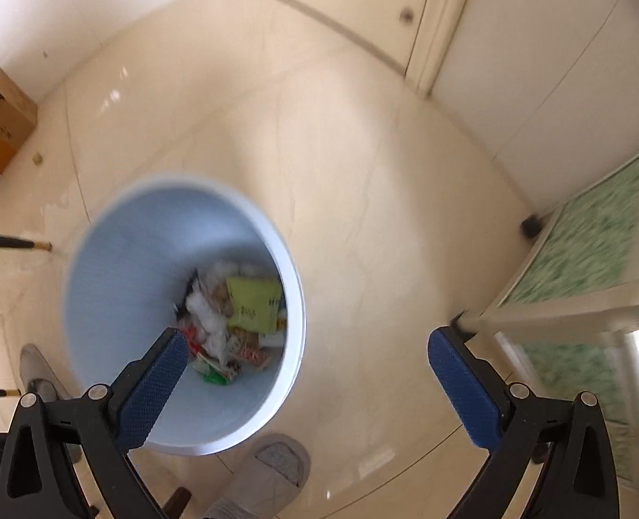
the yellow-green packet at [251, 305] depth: 39.7 centimeters
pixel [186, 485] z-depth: 37.0 centimeters
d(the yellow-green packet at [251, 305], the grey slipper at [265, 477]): 27.3 centimeters
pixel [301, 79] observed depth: 56.3 centimeters
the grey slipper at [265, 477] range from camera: 34.2 centimeters
